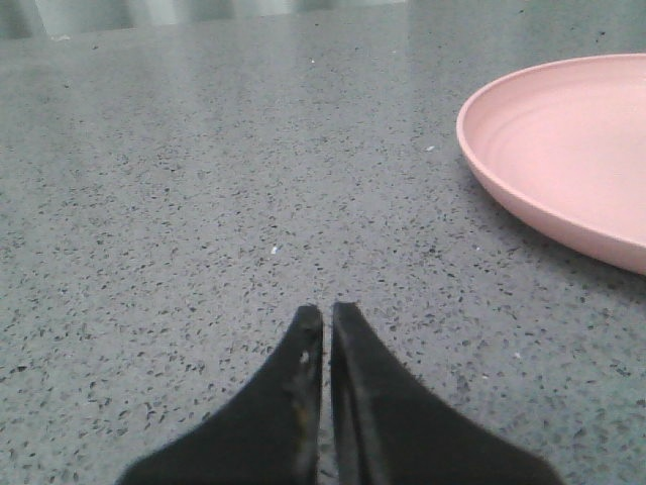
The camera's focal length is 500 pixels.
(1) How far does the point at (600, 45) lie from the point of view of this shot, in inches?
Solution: roughly 16.0 inches
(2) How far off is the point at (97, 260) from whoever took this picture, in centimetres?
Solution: roughly 22.2 centimetres
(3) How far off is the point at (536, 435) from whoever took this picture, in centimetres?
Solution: roughly 13.9 centimetres
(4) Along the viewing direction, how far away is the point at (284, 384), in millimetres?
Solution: roughly 77 millimetres
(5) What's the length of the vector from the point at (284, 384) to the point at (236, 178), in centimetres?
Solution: roughly 20.9 centimetres
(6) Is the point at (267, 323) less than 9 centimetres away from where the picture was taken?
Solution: no
